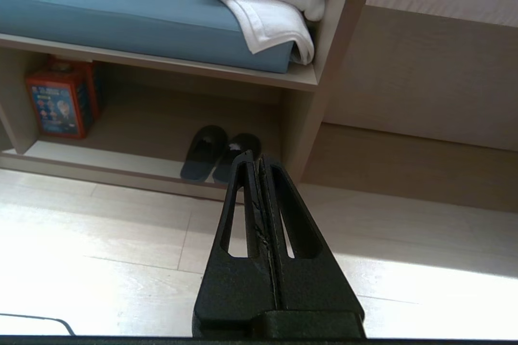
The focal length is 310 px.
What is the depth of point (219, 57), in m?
0.701
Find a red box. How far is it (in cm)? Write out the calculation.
Location: (57, 89)
Endpoints: (54, 68), (67, 137)
Size in pixels = sqrt((67 - 54)**2 + (137 - 68)**2) = 70 px
Physical size ~ 21.2 cm
Depth = focal length * physical size / size in pixels = 310 * 21.2 / 70 = 93.9 cm
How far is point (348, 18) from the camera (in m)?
0.586
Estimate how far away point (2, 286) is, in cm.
71.9
